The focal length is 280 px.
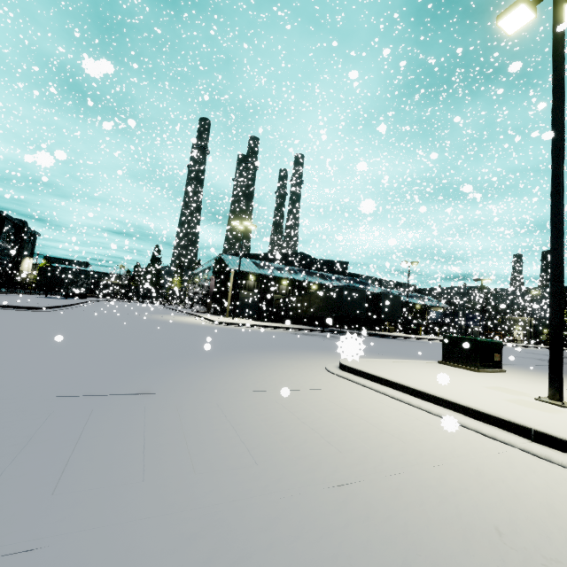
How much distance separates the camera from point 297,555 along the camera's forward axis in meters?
1.85

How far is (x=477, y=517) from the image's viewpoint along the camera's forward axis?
95.0 inches

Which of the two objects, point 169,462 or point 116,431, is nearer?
point 169,462

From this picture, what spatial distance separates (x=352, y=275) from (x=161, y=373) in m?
42.7

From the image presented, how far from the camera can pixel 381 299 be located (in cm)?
2858

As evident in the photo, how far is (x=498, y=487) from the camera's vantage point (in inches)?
115

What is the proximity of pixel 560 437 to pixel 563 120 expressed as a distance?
689 cm

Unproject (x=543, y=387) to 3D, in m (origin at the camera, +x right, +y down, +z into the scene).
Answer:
(7.08, 2.83, 7.72)

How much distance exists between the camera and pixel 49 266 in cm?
7775

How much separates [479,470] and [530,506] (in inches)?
22.5

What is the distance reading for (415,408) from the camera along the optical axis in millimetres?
5398

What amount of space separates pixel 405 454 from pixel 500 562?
4.83 feet

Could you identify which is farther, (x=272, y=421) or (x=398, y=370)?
(x=398, y=370)

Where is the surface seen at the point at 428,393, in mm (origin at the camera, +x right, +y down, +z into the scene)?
(2912, 2217, 5699)

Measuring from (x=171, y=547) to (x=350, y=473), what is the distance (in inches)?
70.4

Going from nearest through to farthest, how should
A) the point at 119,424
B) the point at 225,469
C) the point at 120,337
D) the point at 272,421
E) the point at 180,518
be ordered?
the point at 180,518 → the point at 225,469 → the point at 119,424 → the point at 272,421 → the point at 120,337

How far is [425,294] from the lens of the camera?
210ft

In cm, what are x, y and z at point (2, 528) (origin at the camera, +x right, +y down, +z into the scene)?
(-181, 158, 183)

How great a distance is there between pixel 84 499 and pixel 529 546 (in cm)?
340

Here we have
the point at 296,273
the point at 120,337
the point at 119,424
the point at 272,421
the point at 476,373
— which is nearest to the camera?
the point at 119,424

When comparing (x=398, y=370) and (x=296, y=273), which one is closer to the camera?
(x=398, y=370)

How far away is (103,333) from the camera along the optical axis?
11.2 meters

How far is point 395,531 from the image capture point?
2164 millimetres
